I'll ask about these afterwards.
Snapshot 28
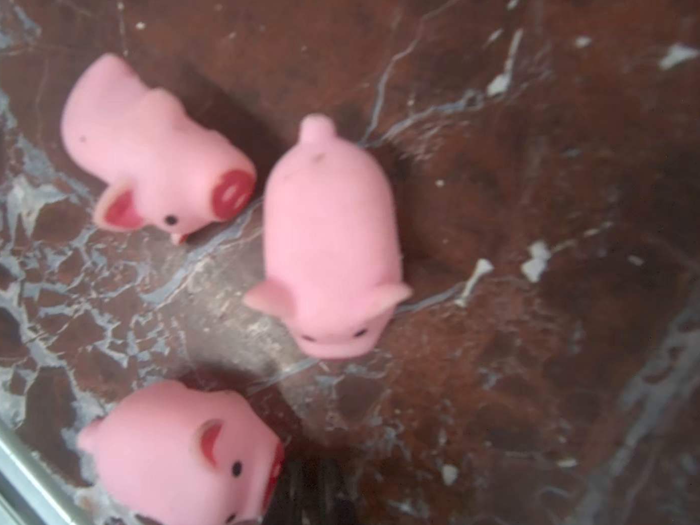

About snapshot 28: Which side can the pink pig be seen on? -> left
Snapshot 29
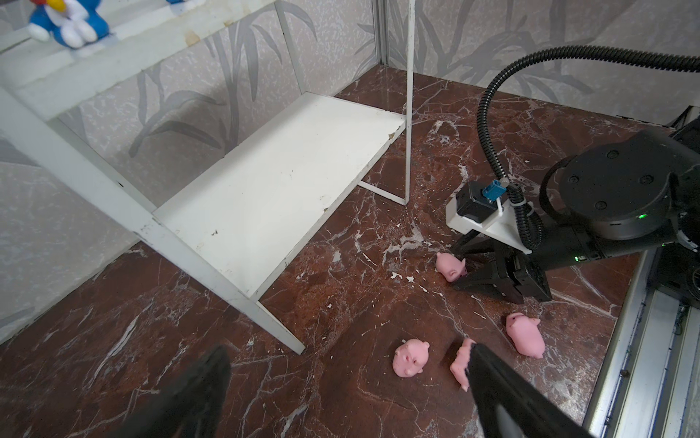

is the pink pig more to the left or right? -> right
